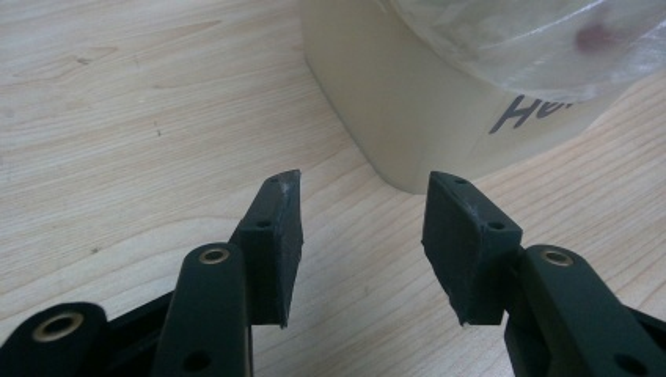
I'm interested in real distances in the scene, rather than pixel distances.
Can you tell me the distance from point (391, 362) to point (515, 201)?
0.10 meters

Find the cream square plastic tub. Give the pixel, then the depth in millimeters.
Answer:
(439, 101), 117 millimeters

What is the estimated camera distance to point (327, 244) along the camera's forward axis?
15.6 cm

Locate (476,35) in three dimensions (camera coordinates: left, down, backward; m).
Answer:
(-0.040, -0.043, -0.094)

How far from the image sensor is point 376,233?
15.9cm

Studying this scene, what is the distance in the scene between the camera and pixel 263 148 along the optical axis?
7.25 inches

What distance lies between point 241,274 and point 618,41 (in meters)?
0.13

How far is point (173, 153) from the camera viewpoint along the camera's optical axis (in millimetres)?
182

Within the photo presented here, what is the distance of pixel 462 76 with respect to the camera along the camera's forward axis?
0.342ft

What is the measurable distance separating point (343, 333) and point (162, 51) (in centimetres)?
21.3

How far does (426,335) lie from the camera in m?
0.14

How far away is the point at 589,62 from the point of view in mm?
103

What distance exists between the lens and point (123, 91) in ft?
0.68

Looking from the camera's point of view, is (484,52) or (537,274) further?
(484,52)

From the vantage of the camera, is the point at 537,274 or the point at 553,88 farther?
the point at 553,88

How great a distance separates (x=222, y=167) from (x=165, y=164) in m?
0.03

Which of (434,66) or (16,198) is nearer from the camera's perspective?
(434,66)

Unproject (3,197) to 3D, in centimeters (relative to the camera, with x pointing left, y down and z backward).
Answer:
(16.3, 0.4, -16.8)
